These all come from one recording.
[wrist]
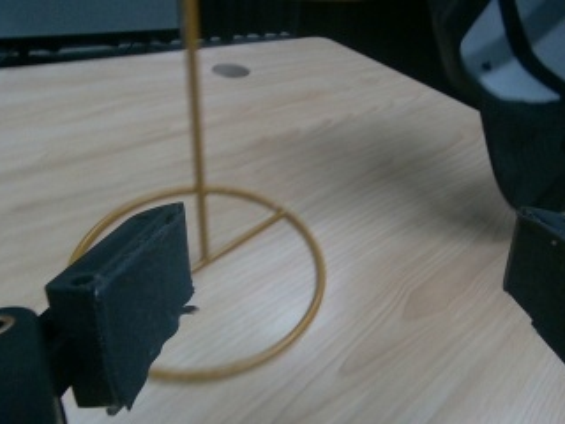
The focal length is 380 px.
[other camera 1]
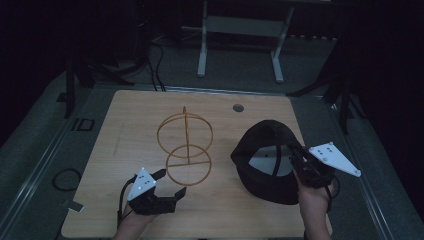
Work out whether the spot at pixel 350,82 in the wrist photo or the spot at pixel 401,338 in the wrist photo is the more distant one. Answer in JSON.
{"value": "spot at pixel 350,82 in the wrist photo"}
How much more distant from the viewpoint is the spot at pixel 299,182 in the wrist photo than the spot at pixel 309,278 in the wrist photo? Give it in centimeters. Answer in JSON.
{"value_cm": 8.4}
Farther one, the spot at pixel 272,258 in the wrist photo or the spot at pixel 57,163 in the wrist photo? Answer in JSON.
{"value": "spot at pixel 57,163 in the wrist photo"}
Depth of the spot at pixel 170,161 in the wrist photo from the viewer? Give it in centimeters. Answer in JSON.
{"value_cm": 34.4}
